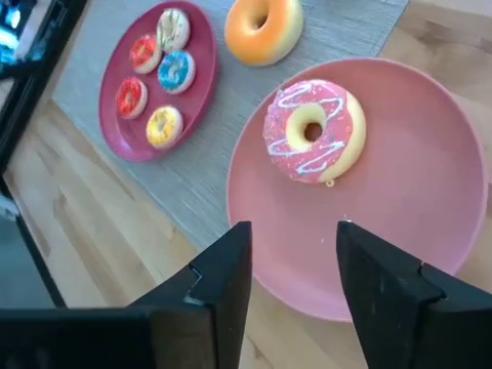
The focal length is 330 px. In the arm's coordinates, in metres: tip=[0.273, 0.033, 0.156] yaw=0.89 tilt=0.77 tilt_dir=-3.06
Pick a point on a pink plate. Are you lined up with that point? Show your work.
Pink plate: at (423, 236)
Going straight down, the gripper lands at: (404, 240)
Error right in the image ≈ 0.013 m
Error up in the image ≈ 0.003 m
Image right, in the arm's axes = (cos(yaw), sin(yaw)) = (cos(0.89), sin(0.89)) = (0.629, 0.777)
Image up, in the arm's axes = (-sin(yaw), cos(yaw)) = (-0.777, 0.629)
Move = error right * image right + error up * image up = 0.013 * (0.629, 0.777) + 0.003 * (-0.777, 0.629) = (0.006, 0.012) m
New position = tip + move = (0.273, 0.033) + (0.006, 0.012) = (0.279, 0.045) m
Length of the move = sqrt(0.006^2 + 0.012^2) = 0.013 m
Lined up (within 0.02 m)? 0.013 < 0.02, so yes
